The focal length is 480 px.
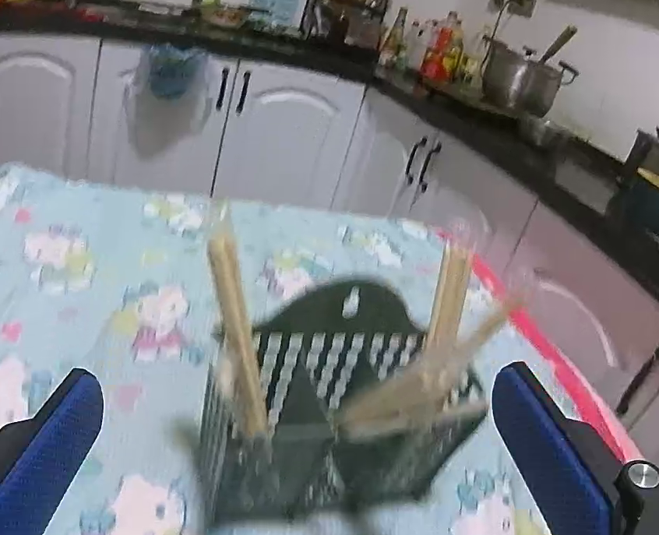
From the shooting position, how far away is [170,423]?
351mm

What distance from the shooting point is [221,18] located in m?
1.49

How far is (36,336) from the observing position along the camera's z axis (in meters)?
0.37

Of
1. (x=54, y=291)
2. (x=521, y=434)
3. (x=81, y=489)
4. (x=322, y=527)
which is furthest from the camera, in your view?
(x=54, y=291)

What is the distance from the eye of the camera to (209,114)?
135.2 centimetres

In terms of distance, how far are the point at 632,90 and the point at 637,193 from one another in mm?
627

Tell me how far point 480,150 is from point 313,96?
0.66m

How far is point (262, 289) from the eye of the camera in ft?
1.79

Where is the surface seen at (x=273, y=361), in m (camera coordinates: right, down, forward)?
(-0.036, 0.063, 0.314)

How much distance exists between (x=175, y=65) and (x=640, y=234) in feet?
3.83

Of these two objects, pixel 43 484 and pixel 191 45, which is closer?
pixel 43 484

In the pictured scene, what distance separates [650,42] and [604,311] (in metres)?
0.94

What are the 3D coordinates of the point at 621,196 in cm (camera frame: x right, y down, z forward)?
(60.8, -13.8, 85.3)

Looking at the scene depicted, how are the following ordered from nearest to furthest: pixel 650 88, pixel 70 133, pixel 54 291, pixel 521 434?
1. pixel 521 434
2. pixel 54 291
3. pixel 650 88
4. pixel 70 133

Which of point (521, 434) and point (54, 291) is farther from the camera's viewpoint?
point (54, 291)

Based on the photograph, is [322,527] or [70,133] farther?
[70,133]

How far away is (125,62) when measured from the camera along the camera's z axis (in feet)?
3.90

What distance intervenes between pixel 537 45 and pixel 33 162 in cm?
173.8

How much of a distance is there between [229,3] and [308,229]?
54.56 inches

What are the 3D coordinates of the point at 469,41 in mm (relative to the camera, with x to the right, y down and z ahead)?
(601, -932, 1792)

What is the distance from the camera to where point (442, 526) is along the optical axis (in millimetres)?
335

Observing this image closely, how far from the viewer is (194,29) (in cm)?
128.9

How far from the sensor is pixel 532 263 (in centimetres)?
80.6
